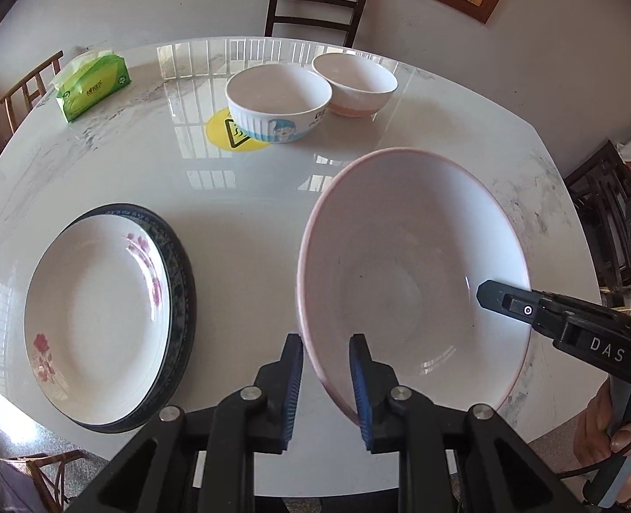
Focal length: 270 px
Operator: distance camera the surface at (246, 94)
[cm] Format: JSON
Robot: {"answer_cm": 26.5}
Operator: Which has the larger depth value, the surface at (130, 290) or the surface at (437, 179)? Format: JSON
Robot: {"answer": "surface at (130, 290)"}
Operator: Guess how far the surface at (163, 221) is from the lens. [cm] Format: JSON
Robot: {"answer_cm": 19.7}
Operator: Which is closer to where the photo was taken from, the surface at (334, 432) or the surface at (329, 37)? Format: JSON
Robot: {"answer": "surface at (334, 432)"}
